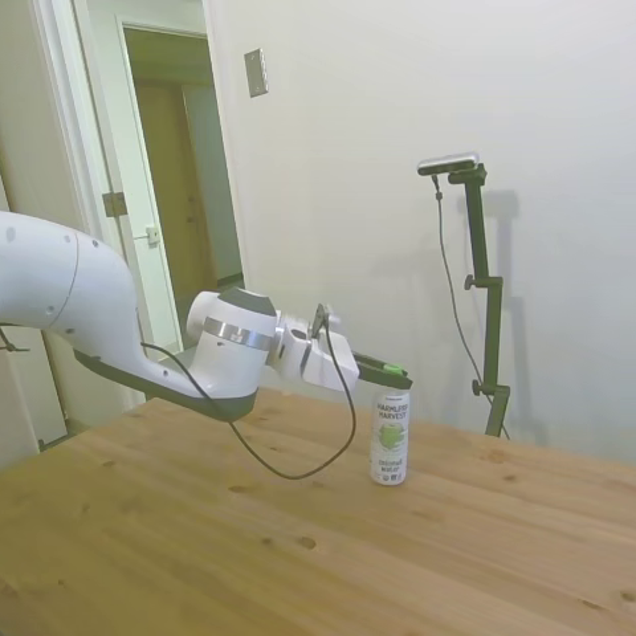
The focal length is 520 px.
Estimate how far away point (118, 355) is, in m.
0.578
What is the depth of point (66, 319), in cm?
52.9
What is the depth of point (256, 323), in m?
0.683
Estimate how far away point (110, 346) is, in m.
0.568
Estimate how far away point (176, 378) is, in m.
0.644
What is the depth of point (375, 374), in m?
0.795
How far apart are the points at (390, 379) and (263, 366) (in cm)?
21.4
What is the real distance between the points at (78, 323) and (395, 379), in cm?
47.4
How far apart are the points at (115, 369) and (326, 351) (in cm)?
31.8
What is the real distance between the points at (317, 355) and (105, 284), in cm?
30.9
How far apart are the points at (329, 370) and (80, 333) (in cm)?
33.2
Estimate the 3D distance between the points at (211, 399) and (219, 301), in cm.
12.9
